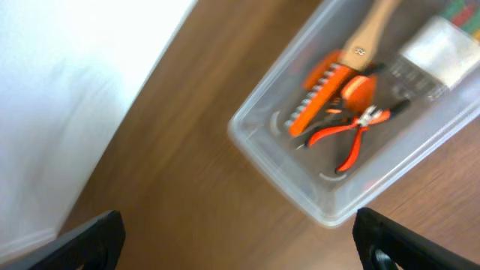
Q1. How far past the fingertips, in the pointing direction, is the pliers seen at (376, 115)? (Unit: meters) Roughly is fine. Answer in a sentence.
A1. In the gripper's forward direction, the gap from the tips to the pliers seen at (376, 115) measures 0.24 meters.

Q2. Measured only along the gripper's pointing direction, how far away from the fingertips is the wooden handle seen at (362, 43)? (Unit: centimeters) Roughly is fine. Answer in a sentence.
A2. For the fingertips to be even with the wooden handle seen at (362, 43), the arm must advance 28 centimeters.

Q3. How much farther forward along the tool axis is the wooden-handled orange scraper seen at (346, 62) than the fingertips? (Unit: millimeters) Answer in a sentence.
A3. The approach-axis offset between the TCP and the wooden-handled orange scraper seen at (346, 62) is 284 millimeters.

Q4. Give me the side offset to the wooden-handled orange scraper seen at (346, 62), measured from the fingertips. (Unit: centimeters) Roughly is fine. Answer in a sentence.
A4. Laterally, the wooden-handled orange scraper seen at (346, 62) lies away from the gripper tips by 15 centimeters to the right.

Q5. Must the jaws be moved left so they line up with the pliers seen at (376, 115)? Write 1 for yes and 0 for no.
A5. 0

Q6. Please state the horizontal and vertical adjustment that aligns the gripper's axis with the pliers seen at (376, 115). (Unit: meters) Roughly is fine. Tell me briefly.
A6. Move 0.19 meters to the right and 0.05 meters down.

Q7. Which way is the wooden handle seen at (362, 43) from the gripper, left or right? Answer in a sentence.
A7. Horizontally, the wooden handle seen at (362, 43) is offset from the gripper to the right.

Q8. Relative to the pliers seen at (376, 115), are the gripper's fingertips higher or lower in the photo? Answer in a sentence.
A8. The gripper's fingertips are lower in the photo.

